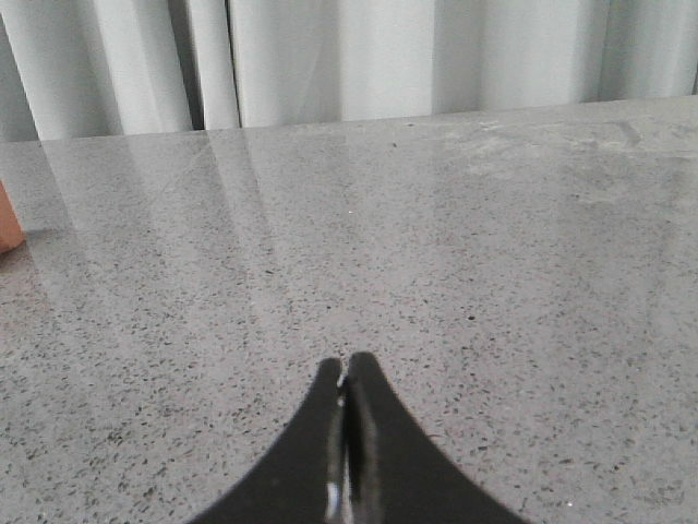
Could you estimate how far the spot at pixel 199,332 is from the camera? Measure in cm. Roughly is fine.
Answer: 28 centimeters
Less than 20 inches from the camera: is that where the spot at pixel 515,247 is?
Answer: yep
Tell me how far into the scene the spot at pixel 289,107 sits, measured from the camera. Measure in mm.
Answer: 650 millimeters
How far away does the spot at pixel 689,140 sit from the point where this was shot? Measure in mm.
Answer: 478 millimeters
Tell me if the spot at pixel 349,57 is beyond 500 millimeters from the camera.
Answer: yep
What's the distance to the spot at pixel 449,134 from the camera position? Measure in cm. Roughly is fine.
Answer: 56 centimeters
